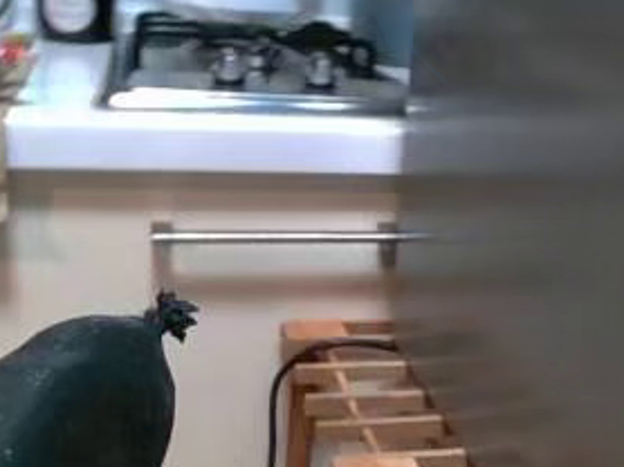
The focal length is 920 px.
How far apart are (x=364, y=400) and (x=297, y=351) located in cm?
8.5

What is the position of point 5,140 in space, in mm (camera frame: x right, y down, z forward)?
(-212, -64, 656)

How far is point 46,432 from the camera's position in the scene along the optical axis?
0.072m

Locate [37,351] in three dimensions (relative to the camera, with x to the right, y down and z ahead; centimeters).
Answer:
(-2.5, 1.1, 8.5)

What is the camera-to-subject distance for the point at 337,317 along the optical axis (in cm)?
74.7

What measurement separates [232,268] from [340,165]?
0.385ft

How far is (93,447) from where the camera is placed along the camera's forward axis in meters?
0.079

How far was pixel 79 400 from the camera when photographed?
3.05 inches

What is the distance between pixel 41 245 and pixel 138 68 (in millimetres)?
205

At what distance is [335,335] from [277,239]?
89 millimetres

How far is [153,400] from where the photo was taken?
0.313 feet

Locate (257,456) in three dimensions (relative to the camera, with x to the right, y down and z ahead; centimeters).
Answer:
(-4.5, 19.0, 77.5)

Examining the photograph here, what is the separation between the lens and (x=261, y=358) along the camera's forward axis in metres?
0.750

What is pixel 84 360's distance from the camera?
82 mm

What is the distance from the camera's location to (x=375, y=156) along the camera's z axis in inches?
27.76

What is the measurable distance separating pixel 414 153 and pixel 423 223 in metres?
0.053

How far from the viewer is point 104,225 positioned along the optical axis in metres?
0.698
